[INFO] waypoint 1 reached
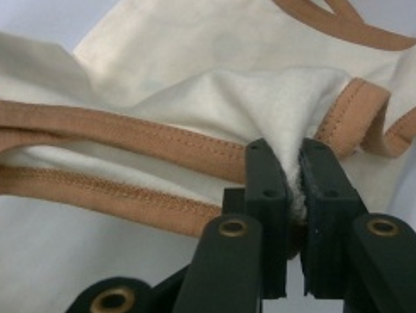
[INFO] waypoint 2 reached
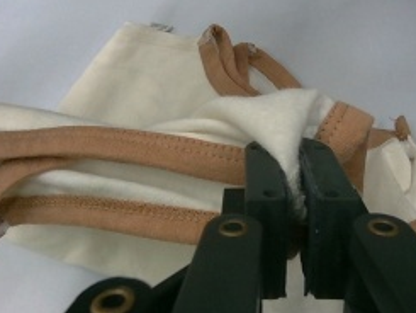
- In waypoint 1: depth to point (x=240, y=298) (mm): 54
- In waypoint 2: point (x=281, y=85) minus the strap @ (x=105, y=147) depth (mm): 82
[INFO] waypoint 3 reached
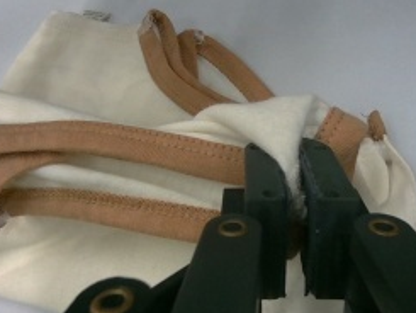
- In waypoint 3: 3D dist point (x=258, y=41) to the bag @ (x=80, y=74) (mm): 102
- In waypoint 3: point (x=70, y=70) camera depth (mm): 220
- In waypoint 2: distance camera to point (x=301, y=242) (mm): 91
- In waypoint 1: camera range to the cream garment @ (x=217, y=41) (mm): 238
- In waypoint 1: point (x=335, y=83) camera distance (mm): 131
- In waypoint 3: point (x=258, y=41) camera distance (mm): 193
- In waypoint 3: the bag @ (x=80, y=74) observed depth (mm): 216
